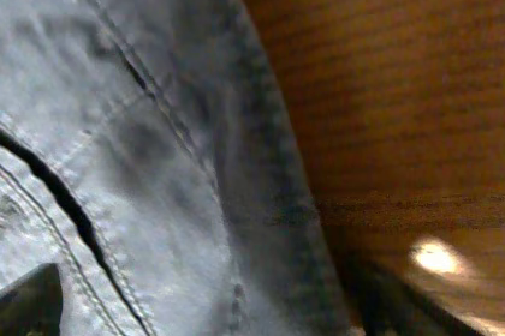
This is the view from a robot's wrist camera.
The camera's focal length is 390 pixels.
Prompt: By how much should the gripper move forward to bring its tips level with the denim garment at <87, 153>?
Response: Around 4 centimetres.

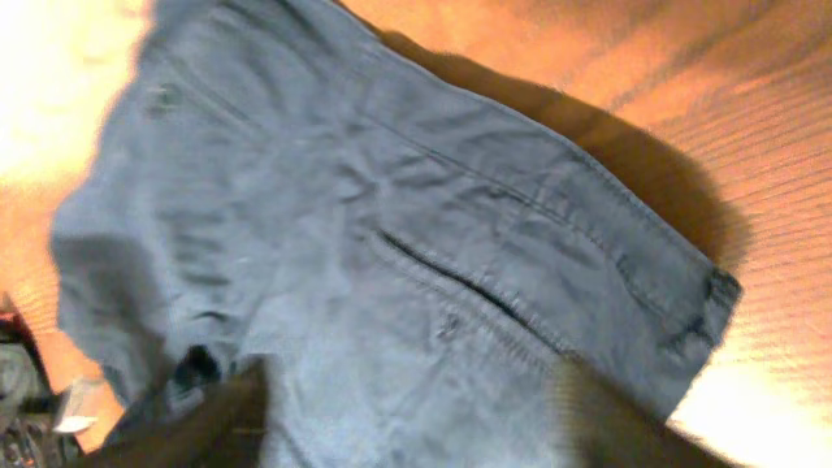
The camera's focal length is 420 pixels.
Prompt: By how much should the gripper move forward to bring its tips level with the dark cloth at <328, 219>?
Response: Around 19 centimetres.

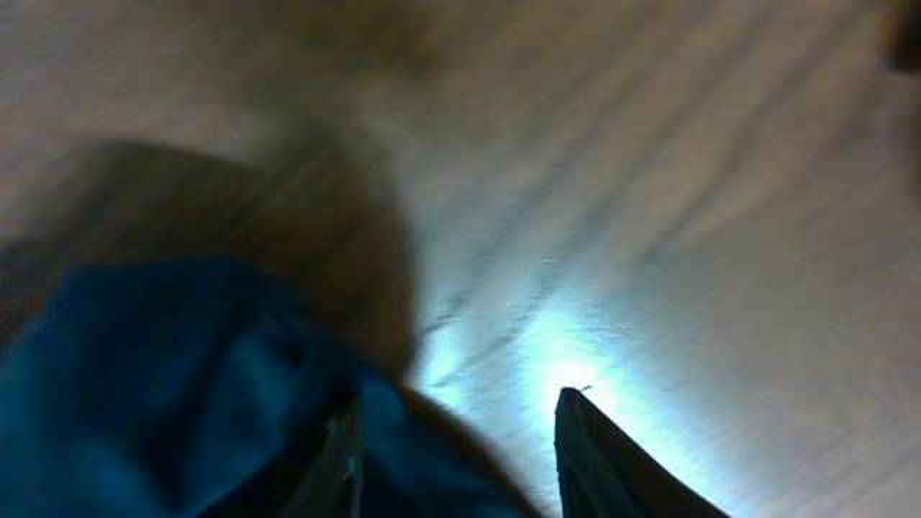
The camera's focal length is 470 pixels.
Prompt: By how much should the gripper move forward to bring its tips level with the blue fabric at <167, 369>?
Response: Around 4 centimetres.

